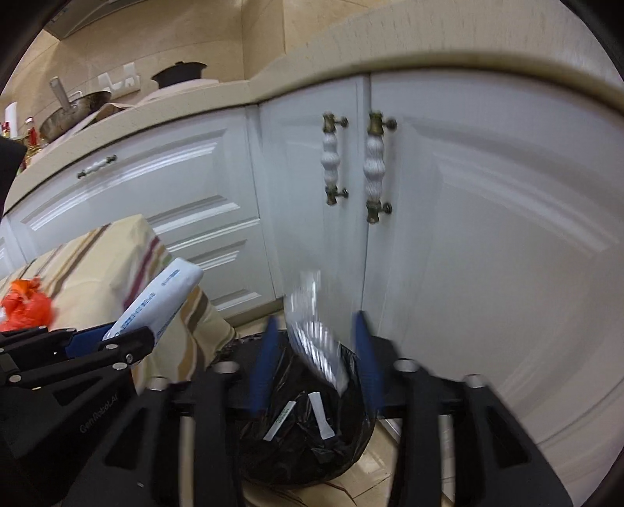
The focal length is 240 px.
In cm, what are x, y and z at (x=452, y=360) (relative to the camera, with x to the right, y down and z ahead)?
(15.7, 11.3, 22.4)

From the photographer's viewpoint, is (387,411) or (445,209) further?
(445,209)

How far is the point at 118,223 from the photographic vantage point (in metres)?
0.313

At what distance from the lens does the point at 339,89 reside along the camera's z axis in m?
0.233

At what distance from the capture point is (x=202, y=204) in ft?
1.821

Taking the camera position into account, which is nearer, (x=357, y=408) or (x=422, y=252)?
(x=422, y=252)

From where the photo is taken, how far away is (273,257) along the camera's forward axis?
75.0 centimetres

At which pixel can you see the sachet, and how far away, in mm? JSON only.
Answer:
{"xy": [164, 300], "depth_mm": 142}

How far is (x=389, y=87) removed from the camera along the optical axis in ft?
0.594

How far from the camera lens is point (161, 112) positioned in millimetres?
367

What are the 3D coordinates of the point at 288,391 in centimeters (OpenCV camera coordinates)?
(-4.8, 22.8, 37.6)

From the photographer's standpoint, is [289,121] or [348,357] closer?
[348,357]

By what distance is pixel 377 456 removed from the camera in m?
0.412

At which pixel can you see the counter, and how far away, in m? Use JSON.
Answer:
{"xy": [140, 116], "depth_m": 0.344}

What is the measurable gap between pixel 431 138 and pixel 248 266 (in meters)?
0.638

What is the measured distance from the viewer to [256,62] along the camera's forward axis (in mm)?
667

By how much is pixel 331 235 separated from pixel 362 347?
303 millimetres

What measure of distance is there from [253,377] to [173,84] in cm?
86.8

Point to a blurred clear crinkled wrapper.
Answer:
[312,339]

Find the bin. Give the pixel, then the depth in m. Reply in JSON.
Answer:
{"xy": [304, 421], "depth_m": 0.344}

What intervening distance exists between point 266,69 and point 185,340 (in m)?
0.478
